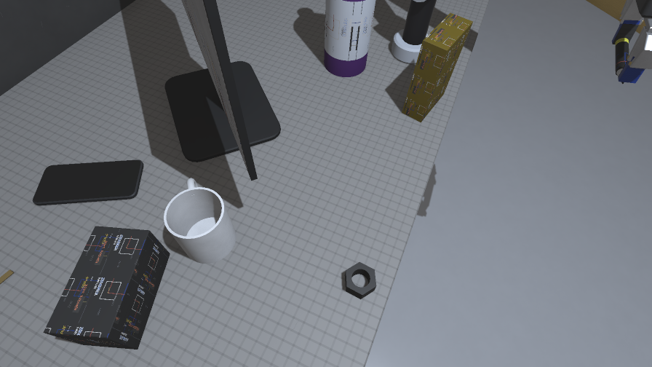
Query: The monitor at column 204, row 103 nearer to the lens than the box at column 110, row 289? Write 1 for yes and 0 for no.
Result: 0
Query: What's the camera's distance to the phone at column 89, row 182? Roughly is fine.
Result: Approx. 54 centimeters
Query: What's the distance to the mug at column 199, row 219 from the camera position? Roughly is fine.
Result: Approx. 51 centimeters
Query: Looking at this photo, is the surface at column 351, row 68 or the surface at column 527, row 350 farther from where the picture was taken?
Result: The surface at column 527, row 350
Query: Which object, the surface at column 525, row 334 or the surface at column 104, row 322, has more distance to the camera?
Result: The surface at column 525, row 334
